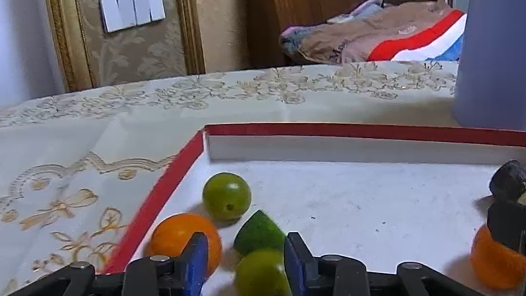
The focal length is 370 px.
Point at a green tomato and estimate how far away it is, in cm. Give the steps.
Position in the image: (226, 195)
Edges: (208, 179), (243, 213)
Size in pixels = sqrt((243 - 208)^2 + (213 - 179)^2) = 49 px
Real size: about 3.3 cm
Distance from the camera = focal length * real size / size in pixels = 370 * 3.3 / 49 = 24.9 cm
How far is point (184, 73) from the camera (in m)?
1.021
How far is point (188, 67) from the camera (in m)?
1.022
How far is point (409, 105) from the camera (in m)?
0.412
